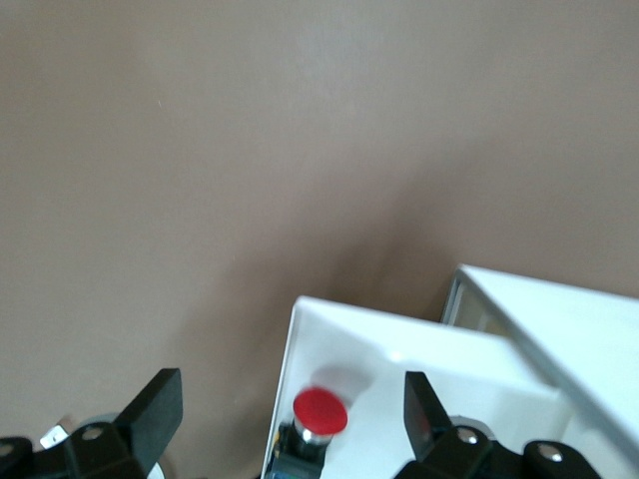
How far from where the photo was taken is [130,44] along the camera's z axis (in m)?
0.358

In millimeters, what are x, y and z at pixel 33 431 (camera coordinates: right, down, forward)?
(-357, 236, 474)

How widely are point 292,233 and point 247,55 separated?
17.4 cm

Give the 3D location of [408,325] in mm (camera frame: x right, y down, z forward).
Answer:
(58, 57, 258)

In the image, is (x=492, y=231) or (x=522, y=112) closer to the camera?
(x=522, y=112)

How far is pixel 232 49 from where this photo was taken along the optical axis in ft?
1.168

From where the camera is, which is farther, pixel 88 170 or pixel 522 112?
pixel 88 170

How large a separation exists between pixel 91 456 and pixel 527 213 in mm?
397

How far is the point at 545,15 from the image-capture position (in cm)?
33.8

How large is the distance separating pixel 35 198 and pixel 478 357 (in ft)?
1.456

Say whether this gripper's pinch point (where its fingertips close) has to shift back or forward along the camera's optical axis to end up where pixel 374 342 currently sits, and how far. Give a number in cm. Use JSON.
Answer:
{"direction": "forward", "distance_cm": 7.8}

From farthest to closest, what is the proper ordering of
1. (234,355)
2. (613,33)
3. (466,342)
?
(234,355), (613,33), (466,342)

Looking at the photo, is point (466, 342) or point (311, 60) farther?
point (311, 60)

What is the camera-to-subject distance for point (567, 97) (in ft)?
1.162

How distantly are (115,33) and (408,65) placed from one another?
274 mm

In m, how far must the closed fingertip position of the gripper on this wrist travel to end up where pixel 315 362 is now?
0.103

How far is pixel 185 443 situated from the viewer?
470mm

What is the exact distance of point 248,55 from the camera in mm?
357

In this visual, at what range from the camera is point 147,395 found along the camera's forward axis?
127 millimetres

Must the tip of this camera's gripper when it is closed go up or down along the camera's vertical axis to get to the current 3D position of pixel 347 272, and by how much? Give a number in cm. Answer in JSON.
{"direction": "up", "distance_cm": 2.6}

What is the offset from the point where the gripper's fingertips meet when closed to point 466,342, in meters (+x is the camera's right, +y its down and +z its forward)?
(0.104, 0.006, 0.085)

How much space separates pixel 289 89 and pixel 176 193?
15.3 cm

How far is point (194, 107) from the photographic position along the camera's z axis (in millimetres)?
371

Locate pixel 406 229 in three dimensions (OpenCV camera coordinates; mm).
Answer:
(86, -12, 392)

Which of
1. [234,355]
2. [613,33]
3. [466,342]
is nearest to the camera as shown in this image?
[466,342]

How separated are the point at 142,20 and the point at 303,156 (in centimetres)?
19.2

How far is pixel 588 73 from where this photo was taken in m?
0.348
